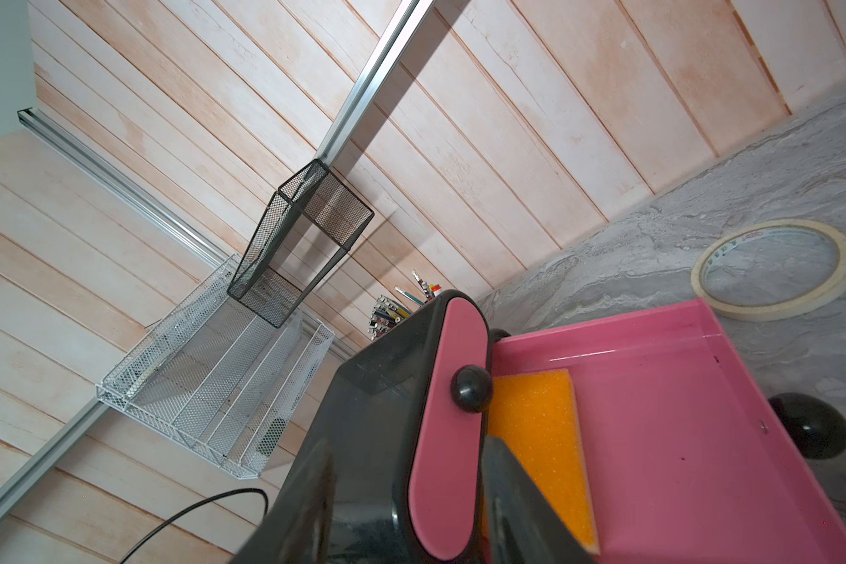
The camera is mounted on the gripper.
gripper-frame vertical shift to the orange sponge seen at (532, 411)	Down by 11.9 cm.
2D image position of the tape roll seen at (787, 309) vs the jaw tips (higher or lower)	Higher.
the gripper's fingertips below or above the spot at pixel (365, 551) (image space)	Above.
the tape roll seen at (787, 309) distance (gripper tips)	31.2 cm.
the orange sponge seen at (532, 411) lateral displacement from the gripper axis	Right by 9.6 cm.
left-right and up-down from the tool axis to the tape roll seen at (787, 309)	Right by 27.7 cm; down by 3.7 cm.
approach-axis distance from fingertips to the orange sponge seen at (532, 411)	12.3 cm.
